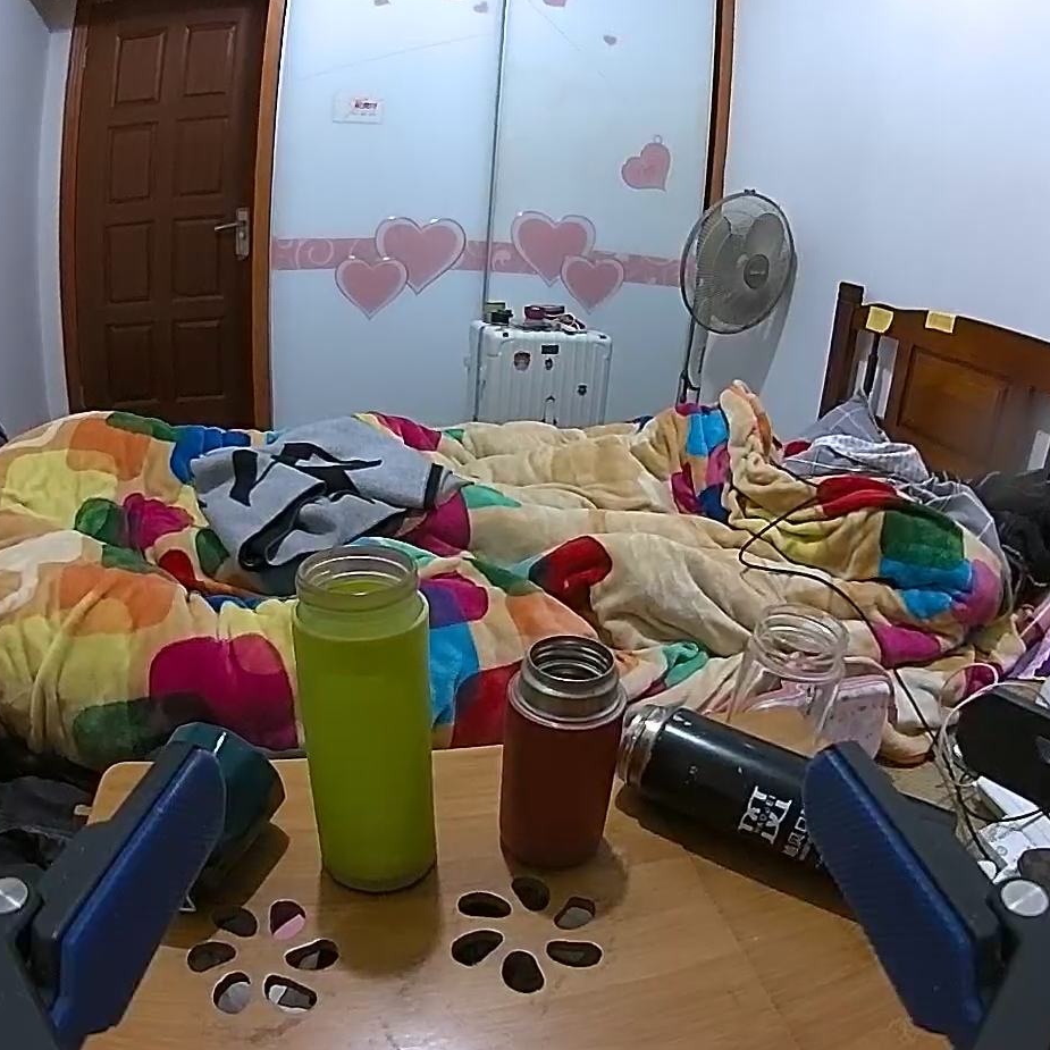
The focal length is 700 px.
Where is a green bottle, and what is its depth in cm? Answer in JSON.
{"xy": [359, 618], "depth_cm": 28.7}
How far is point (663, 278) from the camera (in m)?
2.321
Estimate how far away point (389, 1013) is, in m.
0.276
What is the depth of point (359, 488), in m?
0.908
